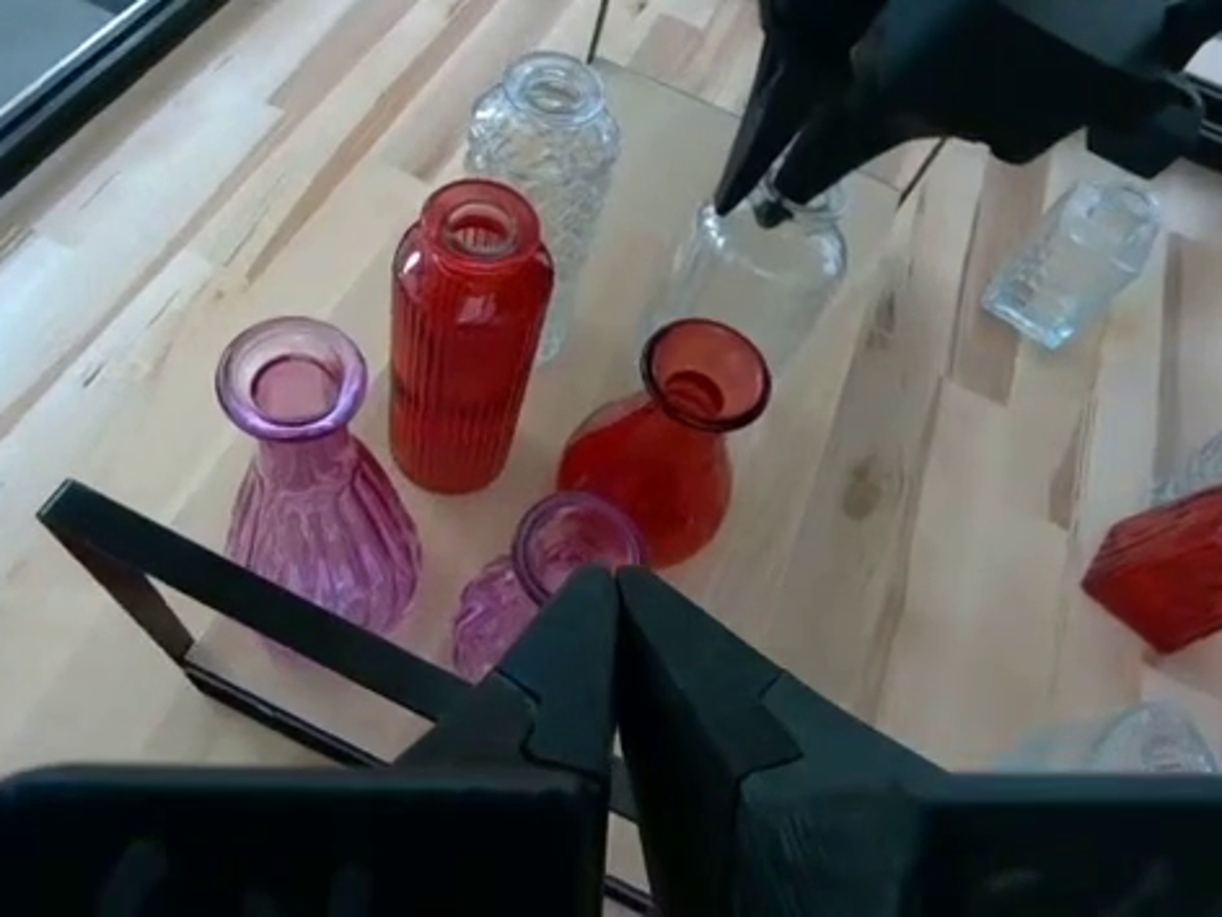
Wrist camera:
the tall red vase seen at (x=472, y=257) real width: 1.8 inches
